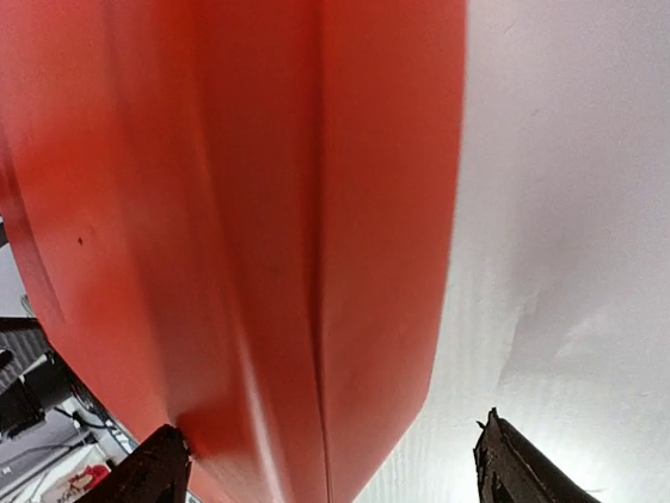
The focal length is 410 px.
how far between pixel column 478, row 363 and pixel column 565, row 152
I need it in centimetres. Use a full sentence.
Measured in 3D, the distance from pixel column 478, row 363 to pixel column 565, row 152 is 6.2 centimetres.

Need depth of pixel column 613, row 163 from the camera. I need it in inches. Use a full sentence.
Relative to the camera, pixel column 613, row 163 sits at a depth of 2.7 inches.

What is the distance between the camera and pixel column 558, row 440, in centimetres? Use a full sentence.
Pixel column 558, row 440 lies at roughly 10.1 centimetres from the camera.

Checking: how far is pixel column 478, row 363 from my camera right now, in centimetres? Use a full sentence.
The depth of pixel column 478, row 363 is 10.8 centimetres.

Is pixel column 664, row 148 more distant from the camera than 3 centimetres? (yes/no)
yes

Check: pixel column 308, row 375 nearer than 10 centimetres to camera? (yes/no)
yes

